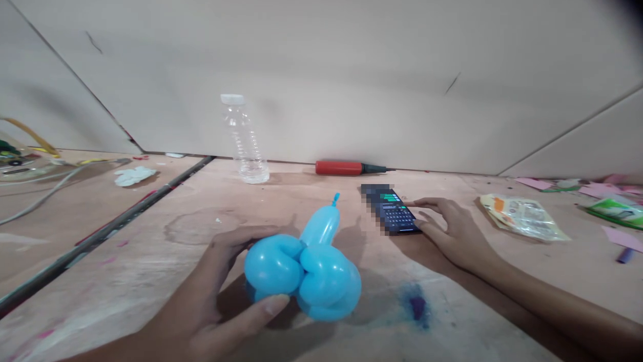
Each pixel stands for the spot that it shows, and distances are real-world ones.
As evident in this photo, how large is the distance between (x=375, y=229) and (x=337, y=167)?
21.4 cm

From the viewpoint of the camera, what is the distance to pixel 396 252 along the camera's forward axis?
262 mm

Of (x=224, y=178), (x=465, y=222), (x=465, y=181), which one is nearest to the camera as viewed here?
(x=465, y=222)

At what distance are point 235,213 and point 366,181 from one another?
311 mm

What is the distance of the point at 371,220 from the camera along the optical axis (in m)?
0.322

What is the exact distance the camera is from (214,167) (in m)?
0.439

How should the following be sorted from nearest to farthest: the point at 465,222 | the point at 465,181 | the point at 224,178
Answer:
the point at 465,222 < the point at 224,178 < the point at 465,181

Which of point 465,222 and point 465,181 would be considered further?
point 465,181

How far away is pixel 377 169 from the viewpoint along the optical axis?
0.452 m

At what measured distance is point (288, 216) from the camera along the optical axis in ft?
1.008

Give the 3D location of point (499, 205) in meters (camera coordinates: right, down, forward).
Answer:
(0.416, 0.075, 0.373)

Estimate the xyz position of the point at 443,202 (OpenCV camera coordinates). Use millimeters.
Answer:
(202, 48, 267)

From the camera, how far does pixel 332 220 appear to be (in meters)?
0.219

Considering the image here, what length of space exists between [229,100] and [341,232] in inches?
13.15

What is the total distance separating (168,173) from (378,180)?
50.6 cm

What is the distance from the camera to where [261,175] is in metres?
0.382

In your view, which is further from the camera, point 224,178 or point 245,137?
point 224,178

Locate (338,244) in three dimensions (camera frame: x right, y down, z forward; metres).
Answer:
(0.027, 0.136, 0.269)

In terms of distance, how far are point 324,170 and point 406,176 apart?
0.247 m

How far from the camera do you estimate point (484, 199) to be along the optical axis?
1.301 feet

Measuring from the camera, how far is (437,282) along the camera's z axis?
229 millimetres

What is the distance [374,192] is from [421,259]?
18.8 cm

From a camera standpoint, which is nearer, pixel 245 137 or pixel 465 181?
pixel 245 137
